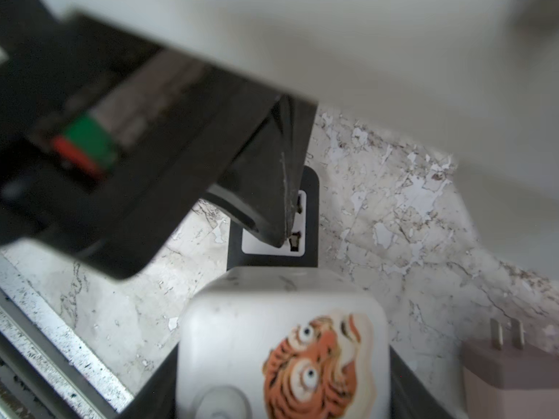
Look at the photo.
<question>Say which is more distant from the camera: the plug at x=514, y=384 or point x=193, y=396.</question>
<answer>the plug at x=514, y=384</answer>
<question>From the camera, how far is point x=394, y=279?</question>
<answer>about 164 mm</answer>
<question>Distance, point x=193, y=396 to the plug at x=514, y=384?</question>
<answer>about 177 mm</answer>
<question>So how far away from us is point x=378, y=280 in this picture?</question>
<answer>about 164 mm</answer>
<question>Using depth, how far is point x=493, y=258 from point x=394, y=279?</question>
<answer>about 68 mm</answer>
<question>Determine whether point x=360, y=348 is located at a distance greater than 85 mm from the camera.</question>
<answer>no</answer>
